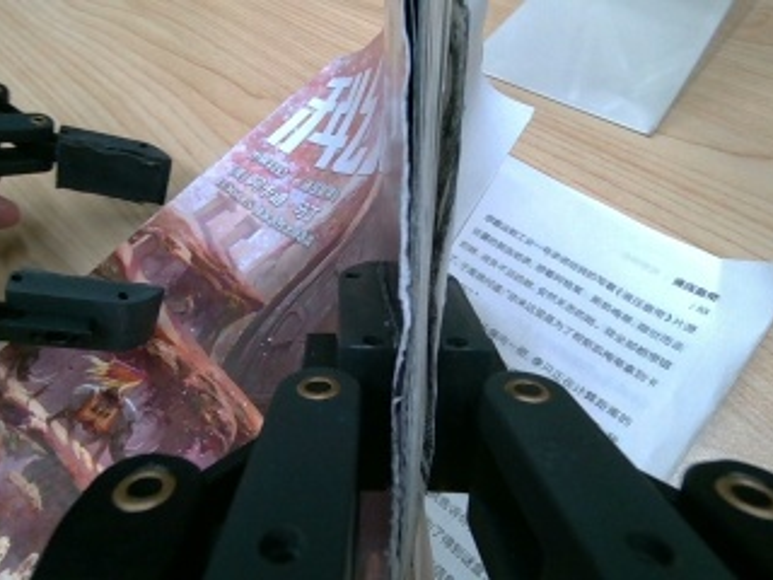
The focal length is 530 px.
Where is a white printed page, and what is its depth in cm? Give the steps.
Pixel: (588, 291)
Edges: (472, 210), (732, 378)
Apparent span = √((732 - 472)² + (378 - 210)²) = 310 px
Physical span ≈ 9.5 cm
Distance = focal length · physical span / apparent span = 530 · 9.5 / 310 = 16.2 cm
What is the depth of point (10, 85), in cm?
28.5
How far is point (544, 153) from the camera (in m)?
0.201
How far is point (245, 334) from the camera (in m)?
0.178
